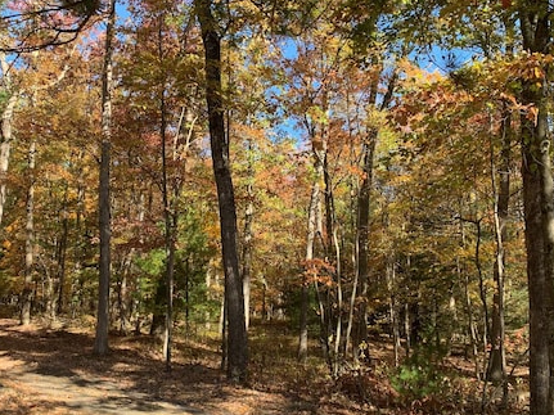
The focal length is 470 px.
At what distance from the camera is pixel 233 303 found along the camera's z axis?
420 inches

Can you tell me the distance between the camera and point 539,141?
25.0ft

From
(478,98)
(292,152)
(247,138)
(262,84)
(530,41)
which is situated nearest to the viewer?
(478,98)

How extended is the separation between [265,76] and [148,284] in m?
8.99

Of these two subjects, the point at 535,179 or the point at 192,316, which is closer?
the point at 535,179

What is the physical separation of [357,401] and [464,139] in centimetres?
589

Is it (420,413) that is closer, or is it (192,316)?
(420,413)

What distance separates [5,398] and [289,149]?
10.4 meters

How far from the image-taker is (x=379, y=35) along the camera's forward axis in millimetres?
7537

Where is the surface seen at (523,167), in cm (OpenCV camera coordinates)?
(440, -70, 851)

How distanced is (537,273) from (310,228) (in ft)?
30.2

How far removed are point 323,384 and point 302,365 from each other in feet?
13.6

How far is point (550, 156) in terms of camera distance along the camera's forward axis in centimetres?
780

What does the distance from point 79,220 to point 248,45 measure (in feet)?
44.9

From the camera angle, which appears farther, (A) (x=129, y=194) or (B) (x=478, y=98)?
(A) (x=129, y=194)

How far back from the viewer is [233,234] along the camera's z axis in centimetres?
1105

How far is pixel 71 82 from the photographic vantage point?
20.3 metres

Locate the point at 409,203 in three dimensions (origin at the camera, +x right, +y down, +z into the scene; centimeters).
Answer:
(351, -9, 1254)

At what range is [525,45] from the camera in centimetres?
832

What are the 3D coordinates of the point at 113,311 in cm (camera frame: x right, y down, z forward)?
(-998, 636, 2790)

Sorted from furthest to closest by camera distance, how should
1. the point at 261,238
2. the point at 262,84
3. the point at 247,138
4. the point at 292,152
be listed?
the point at 261,238 → the point at 247,138 → the point at 292,152 → the point at 262,84

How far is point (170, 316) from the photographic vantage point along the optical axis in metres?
11.0

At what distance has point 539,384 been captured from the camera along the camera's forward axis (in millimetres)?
8297
